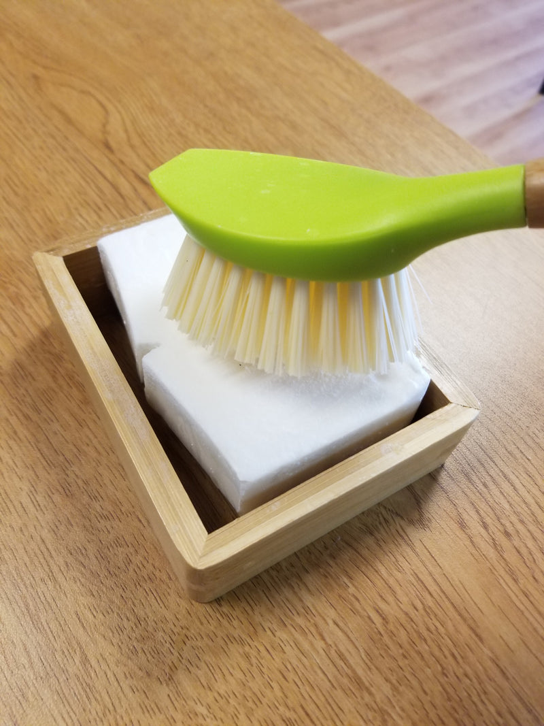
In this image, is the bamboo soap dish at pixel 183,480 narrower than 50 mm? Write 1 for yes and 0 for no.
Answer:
0
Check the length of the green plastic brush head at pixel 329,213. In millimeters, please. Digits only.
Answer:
100
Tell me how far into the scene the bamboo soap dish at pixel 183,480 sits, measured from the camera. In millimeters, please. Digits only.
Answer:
324
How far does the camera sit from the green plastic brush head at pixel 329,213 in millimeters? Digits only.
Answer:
272
